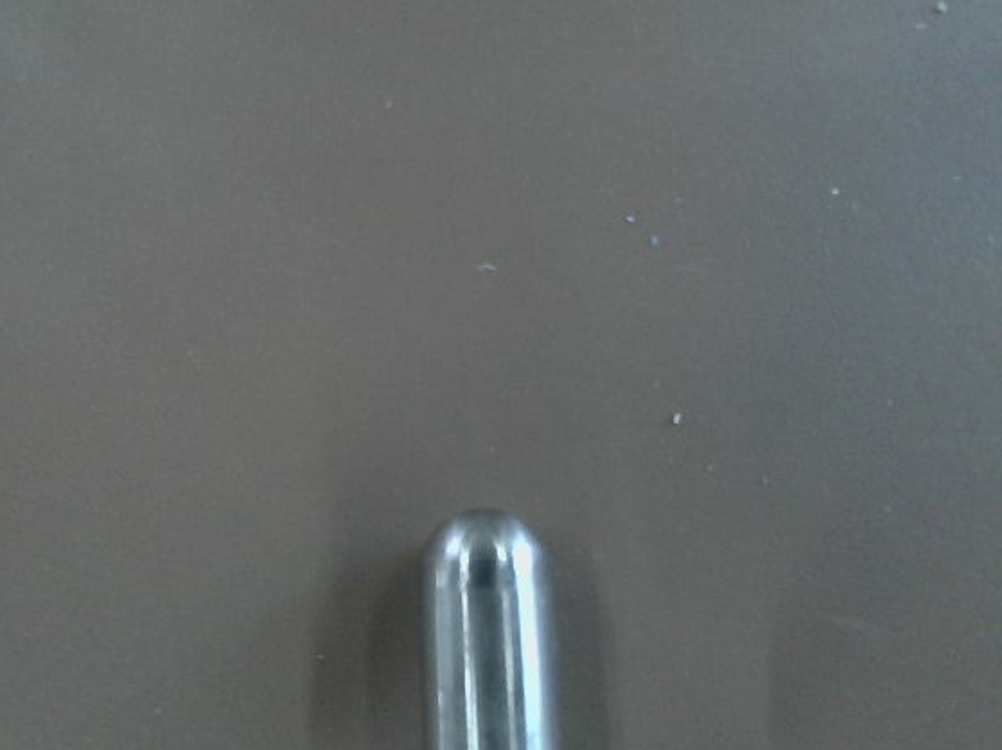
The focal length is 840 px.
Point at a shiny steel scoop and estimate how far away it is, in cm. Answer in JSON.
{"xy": [489, 641], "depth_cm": 15.0}
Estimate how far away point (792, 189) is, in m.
0.176
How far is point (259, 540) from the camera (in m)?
0.169
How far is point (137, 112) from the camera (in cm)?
18.3
